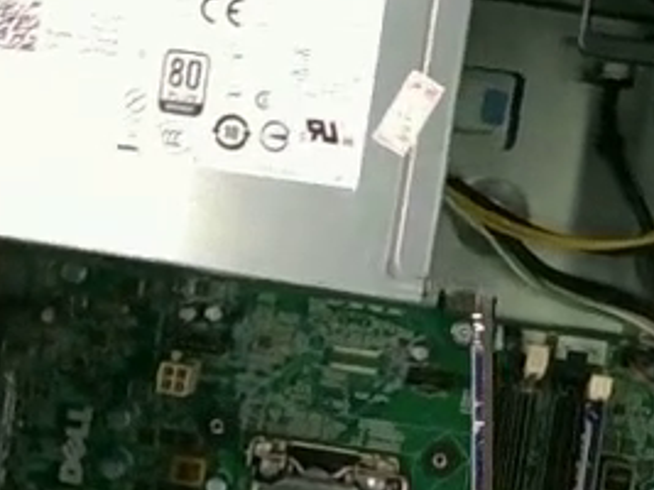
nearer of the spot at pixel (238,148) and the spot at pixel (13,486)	The spot at pixel (238,148).
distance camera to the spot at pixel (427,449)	321 mm.
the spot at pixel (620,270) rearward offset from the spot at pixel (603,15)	118 mm.
